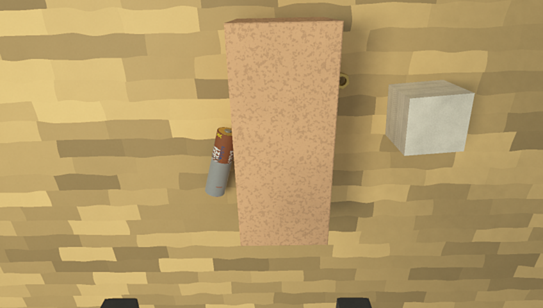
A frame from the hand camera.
* **depth excess of the spot at (519, 230) over the spot at (371, 47):** 8.6 centimeters
* **farther object (the battery at (220, 163) | the cube at (428, 117)):** The battery
* **the nut at (346, 81) z distance from camera:** 29.2 centimeters
* **camera-to-spot at (225, 119) distance:** 31.3 centimeters
* **greater camera distance (the spot at (234, 144), the spot at (235, 264)):** The spot at (235, 264)
* **closer to viewer the box at (283, 125) vs the spot at (251, 247):** The box at (283, 125)
